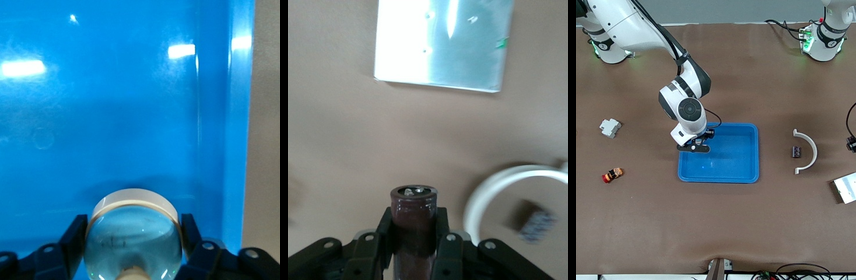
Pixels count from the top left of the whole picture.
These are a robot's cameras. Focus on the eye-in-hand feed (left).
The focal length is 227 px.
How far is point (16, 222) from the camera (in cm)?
18.2
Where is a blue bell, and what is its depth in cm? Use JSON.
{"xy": [133, 241], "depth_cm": 11.8}
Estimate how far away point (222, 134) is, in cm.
14.4
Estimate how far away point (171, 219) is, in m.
0.132
